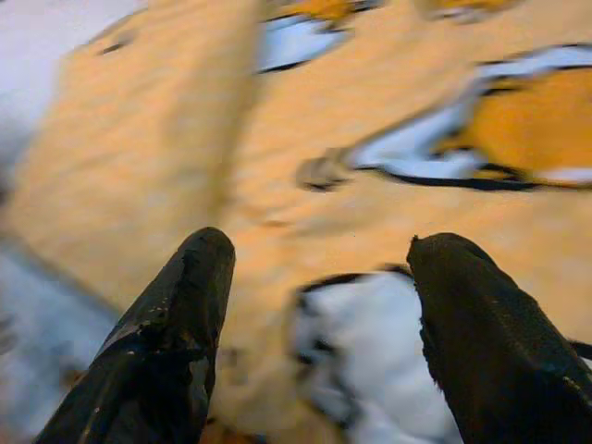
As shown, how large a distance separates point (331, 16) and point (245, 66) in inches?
4.96

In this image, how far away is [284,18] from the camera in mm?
405

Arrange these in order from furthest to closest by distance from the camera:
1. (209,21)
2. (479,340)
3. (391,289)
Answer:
1. (209,21)
2. (391,289)
3. (479,340)

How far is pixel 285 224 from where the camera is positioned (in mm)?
235

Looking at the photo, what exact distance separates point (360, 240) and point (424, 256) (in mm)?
112

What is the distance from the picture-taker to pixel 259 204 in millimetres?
250

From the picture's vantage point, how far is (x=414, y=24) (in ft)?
1.124

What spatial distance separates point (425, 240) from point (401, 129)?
0.169 m

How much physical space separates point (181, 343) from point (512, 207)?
0.615 ft

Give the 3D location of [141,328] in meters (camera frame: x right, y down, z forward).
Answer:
(-0.025, 0.018, 0.061)

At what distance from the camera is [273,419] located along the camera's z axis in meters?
0.213

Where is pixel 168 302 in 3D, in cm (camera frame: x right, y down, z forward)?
(-2.2, 1.5, 6.6)

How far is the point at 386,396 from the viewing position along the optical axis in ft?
0.538

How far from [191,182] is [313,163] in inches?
3.22

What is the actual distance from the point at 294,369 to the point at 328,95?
0.680ft

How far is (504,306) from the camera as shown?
0.066 meters

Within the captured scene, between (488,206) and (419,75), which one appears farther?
(419,75)

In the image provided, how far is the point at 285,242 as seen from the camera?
227 mm

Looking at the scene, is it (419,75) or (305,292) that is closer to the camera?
(305,292)

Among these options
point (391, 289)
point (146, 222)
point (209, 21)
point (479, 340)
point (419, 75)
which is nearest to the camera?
point (479, 340)

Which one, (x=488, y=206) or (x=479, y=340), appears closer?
(x=479, y=340)

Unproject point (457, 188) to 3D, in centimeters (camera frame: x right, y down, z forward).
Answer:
(9.2, -1.6, 21.0)

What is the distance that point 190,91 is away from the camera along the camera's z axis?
0.931 feet
